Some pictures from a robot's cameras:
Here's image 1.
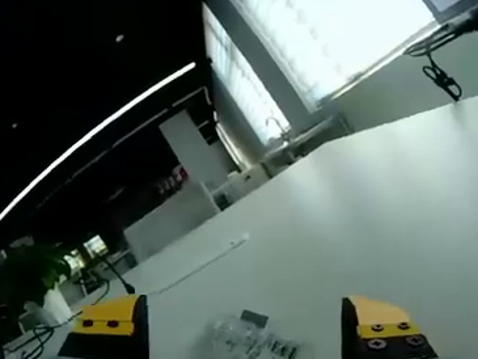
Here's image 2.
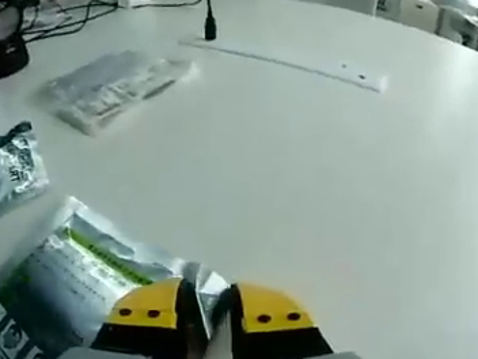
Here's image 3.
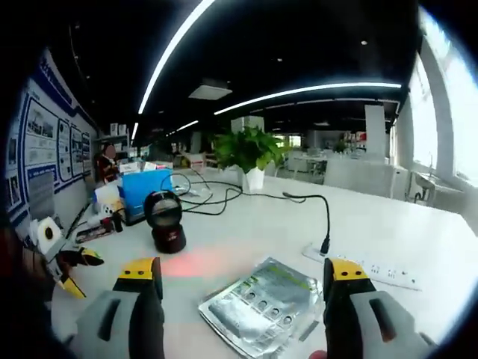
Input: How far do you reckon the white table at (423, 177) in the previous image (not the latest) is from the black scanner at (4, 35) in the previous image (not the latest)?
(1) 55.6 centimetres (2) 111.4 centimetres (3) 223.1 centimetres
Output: 1
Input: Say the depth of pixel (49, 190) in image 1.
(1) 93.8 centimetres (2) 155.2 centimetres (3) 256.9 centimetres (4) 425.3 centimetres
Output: 4
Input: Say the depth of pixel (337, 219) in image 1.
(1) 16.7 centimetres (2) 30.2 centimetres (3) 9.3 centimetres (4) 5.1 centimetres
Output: 2
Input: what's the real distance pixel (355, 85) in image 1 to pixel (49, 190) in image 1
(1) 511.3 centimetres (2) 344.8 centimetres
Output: 1
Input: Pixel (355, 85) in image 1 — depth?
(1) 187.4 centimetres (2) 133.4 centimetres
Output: 2
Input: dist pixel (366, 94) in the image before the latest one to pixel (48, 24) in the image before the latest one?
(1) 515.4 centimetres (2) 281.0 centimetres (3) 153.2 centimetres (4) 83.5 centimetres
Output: 4
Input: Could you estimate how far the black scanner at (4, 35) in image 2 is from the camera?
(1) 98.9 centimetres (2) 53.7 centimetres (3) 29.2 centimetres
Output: 3
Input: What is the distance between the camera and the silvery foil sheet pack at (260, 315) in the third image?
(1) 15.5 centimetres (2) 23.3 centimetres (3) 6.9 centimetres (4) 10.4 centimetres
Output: 1
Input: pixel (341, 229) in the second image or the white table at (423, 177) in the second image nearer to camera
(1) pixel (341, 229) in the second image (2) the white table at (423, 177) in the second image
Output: 1
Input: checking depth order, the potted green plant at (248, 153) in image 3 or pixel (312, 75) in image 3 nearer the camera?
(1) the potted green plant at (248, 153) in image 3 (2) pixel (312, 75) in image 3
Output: 1
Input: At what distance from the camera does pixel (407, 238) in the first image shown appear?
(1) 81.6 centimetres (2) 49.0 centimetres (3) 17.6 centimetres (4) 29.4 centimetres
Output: 3
